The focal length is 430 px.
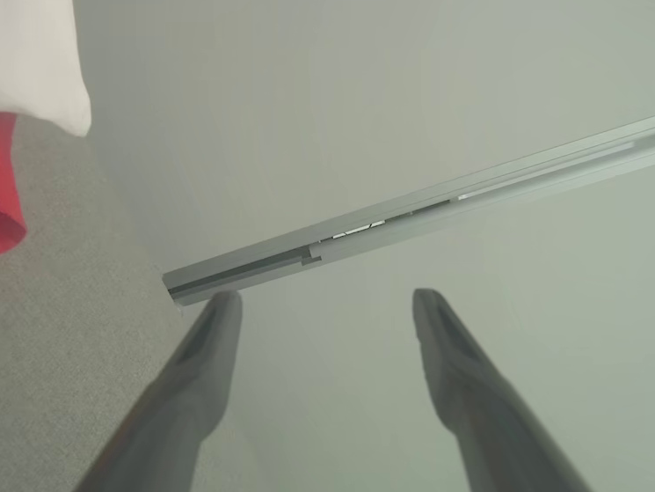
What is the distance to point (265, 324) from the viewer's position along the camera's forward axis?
0.764 metres

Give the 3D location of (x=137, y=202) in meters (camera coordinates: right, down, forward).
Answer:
(-0.294, -0.067, 0.680)

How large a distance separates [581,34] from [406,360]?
23.13 inches

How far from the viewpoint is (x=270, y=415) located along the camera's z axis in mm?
819

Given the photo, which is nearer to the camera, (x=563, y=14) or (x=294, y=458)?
(x=563, y=14)

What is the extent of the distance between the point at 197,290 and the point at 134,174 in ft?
0.684

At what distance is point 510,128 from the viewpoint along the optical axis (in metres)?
0.668

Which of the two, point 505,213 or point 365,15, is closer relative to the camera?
point 365,15

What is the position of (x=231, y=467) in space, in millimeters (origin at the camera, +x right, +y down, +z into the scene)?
(-88, 203, 385)

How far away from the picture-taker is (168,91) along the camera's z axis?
63.4 cm

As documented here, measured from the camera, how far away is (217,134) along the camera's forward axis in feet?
2.147

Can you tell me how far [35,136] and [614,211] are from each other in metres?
0.808

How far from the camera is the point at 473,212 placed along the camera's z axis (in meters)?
0.717

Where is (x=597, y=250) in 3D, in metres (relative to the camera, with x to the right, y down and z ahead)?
(0.471, 0.007, 0.745)

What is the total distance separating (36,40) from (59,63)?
0.44 inches

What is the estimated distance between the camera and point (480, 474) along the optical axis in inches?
2.60

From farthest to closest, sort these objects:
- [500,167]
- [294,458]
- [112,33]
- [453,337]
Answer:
[294,458]
[500,167]
[112,33]
[453,337]

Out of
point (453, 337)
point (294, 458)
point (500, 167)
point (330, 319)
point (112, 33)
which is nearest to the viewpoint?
point (453, 337)

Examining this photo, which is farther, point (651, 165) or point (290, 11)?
point (651, 165)

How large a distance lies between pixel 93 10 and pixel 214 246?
0.364m

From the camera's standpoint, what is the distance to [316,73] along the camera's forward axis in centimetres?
63.4

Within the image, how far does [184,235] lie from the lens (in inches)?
27.59

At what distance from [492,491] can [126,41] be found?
2.314ft
